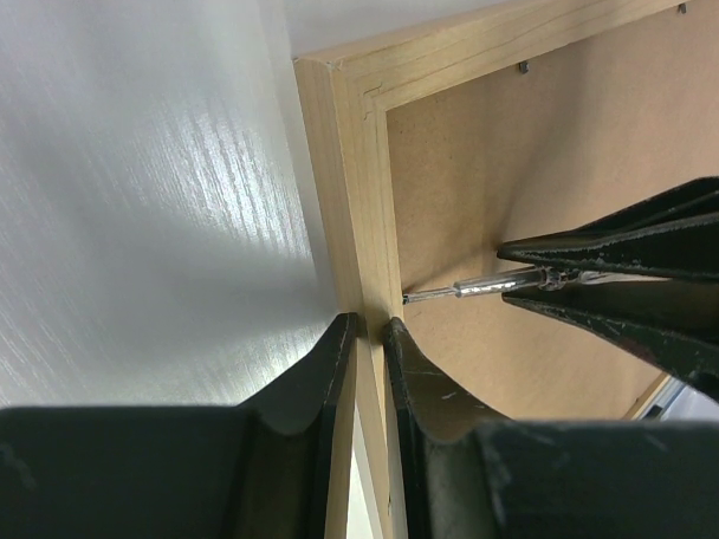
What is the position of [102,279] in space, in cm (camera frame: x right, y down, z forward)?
(-5.6, 0.2, 10.0)

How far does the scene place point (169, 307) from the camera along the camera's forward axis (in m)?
0.11

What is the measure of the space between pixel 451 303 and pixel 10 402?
0.14m

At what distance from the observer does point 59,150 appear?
0.09 m

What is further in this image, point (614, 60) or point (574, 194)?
point (574, 194)

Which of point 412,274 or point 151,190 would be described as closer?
point 151,190

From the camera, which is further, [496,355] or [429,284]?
[496,355]

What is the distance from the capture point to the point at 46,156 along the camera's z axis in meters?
0.09

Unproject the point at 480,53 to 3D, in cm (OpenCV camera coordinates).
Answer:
(3.5, -6.2, 13.2)

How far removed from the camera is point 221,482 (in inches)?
1.29

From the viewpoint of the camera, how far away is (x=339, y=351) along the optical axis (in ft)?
0.36

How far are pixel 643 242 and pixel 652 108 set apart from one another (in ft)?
0.47

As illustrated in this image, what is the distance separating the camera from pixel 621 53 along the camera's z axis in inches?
7.83

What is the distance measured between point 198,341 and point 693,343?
13.5 cm

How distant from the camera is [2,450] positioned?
0.107 ft

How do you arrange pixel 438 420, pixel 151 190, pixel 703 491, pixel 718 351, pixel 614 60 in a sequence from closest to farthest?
pixel 703 491, pixel 438 420, pixel 151 190, pixel 718 351, pixel 614 60

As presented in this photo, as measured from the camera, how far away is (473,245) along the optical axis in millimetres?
180

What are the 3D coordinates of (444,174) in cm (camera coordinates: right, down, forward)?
(2.8, -3.2, 15.3)

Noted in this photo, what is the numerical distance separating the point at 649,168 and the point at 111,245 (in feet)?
0.94

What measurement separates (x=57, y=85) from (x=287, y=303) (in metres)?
0.08

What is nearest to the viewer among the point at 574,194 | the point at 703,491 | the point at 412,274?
the point at 703,491

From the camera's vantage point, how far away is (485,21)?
129mm
